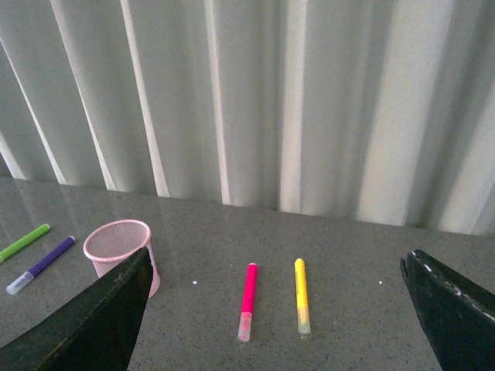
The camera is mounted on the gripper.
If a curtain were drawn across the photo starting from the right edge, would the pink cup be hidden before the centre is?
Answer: no
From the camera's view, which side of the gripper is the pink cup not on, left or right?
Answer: right
